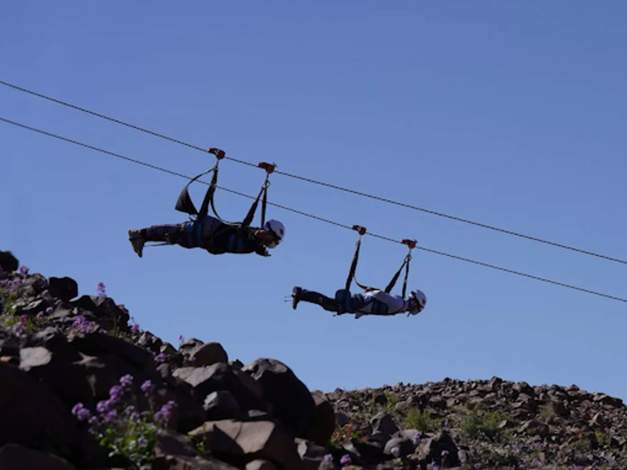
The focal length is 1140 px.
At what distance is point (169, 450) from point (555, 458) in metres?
12.5

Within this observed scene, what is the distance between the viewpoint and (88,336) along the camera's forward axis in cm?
1137

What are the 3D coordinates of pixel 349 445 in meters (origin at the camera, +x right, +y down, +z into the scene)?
(0.40, 2.35, 12.74)

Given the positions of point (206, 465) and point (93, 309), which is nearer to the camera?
point (206, 465)

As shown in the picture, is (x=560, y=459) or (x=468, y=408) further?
(x=468, y=408)

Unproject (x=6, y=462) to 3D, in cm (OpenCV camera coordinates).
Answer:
(-239, 177, 885)

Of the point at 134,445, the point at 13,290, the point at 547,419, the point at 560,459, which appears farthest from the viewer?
the point at 547,419

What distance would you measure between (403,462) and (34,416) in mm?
5283

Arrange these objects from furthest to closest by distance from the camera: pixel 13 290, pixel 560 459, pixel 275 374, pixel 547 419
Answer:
pixel 547 419 → pixel 560 459 → pixel 13 290 → pixel 275 374

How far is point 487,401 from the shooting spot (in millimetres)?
27406

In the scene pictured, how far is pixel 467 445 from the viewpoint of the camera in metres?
20.3

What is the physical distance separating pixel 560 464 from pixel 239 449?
1105cm

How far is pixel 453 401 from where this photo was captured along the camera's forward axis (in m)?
27.4

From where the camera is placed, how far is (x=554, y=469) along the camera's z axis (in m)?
18.9

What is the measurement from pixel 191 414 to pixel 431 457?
182 inches

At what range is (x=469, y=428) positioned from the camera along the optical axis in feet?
73.6

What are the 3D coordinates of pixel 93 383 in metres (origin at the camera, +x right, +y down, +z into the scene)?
(-2.00, 1.35, 10.34)

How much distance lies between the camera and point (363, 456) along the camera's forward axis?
12897 millimetres

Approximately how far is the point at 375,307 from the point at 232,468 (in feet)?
45.7

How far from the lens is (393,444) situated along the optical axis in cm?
1404

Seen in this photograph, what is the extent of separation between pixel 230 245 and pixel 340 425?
6.76 m

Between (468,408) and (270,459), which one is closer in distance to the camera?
(270,459)

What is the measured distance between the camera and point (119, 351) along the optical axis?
1128 cm
